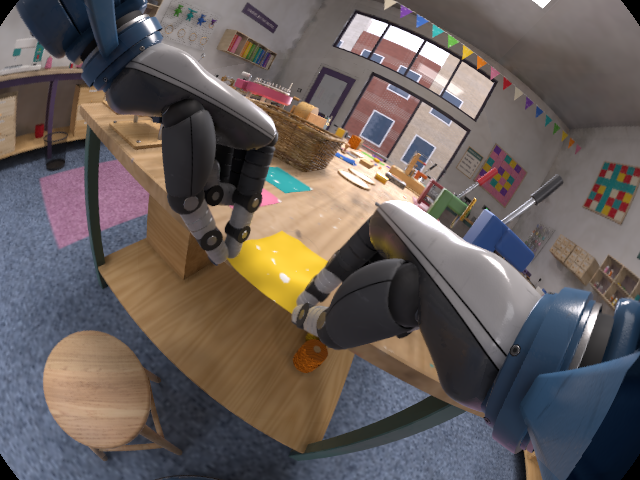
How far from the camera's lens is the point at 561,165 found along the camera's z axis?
2518 millimetres

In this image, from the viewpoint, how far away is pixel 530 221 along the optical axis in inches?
121.40

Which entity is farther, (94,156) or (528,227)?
(528,227)

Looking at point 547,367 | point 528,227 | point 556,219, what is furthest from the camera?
point 528,227

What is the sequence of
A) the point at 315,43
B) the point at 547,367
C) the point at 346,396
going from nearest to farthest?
1. the point at 547,367
2. the point at 346,396
3. the point at 315,43

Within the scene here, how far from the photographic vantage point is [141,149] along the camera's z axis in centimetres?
33.6

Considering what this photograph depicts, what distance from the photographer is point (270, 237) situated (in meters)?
0.32

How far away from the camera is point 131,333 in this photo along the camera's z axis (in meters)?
0.73

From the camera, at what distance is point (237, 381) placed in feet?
2.34

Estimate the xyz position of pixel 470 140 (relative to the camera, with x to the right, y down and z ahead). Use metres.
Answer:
(2.817, -1.863, 3.432)

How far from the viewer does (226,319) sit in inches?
35.84

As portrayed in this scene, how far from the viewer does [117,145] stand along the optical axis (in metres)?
0.31

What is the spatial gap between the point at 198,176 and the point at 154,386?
0.97 meters

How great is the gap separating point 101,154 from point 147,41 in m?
2.64

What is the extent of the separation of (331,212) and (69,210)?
5.800 feet

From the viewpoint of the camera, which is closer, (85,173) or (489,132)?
(85,173)

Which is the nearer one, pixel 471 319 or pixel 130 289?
pixel 471 319

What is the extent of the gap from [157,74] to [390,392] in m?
1.54

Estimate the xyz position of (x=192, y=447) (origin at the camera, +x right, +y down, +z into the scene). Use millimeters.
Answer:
(-467, 760, 513)

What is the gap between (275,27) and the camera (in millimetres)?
2971

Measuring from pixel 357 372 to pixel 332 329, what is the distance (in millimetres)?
1275

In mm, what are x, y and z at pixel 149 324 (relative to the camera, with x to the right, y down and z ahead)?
(-662, 328, 689)

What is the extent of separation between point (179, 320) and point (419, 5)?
5.43 m
